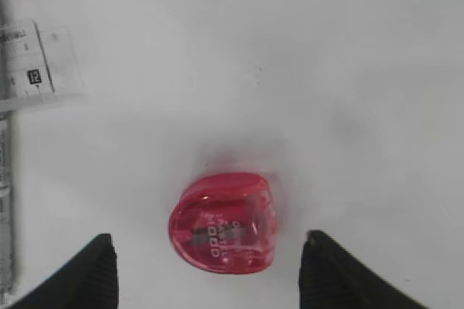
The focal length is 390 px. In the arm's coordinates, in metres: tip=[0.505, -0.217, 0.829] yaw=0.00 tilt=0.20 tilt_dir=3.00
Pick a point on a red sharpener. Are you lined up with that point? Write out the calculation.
Red sharpener: pixel (224, 221)
Spot straight below the gripper: (218, 204)
Offset right in the image ≈ 0.002 m
Offset up in the image ≈ -0.007 m
Image right, in the arm's axes = (cos(yaw), sin(yaw)) = (cos(0.00), sin(0.00)) = (1.000, 0.000)
Image up, in the arm's axes = (-sin(yaw), cos(yaw)) = (0.000, 1.000)
Move = offset right × image right + offset up × image up = 0.002 × (1.000, 0.000) + (-0.007) × (0.000, 1.000) = (0.002, -0.007) m
New position = tip + move = (0.505, -0.217) + (0.002, -0.007) = (0.507, -0.224) m
Length of the move = √(0.002² + (-0.007)²) = 0.007 m
Lined up (within 0.02 m)? 0.007 < 0.02, so yes
